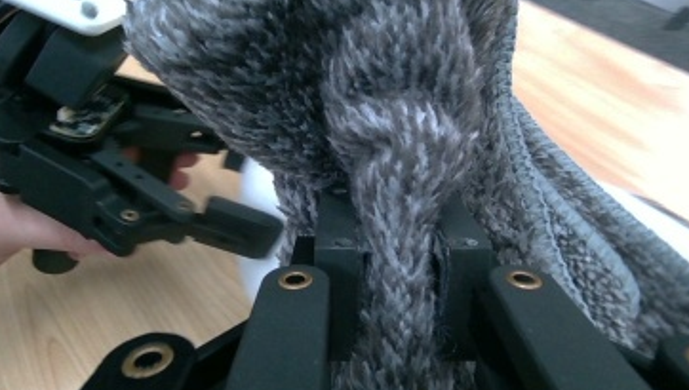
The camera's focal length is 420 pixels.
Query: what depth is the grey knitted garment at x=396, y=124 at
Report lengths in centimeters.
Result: The distance between the lens and the grey knitted garment at x=396, y=124 is 7.5 cm.
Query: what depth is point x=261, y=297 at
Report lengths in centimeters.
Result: The distance between the lens and point x=261, y=297 is 6.7 cm.
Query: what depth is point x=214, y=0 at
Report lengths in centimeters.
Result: The distance between the lens and point x=214, y=0 is 7.1 cm.
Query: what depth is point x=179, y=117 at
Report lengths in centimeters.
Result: The distance between the lens and point x=179, y=117 is 22.0 cm.
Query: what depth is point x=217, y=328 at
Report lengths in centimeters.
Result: The distance between the lens and point x=217, y=328 is 25.8 cm.
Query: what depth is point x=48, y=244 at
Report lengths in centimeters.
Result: The distance between the lens and point x=48, y=244 is 20.2 cm.
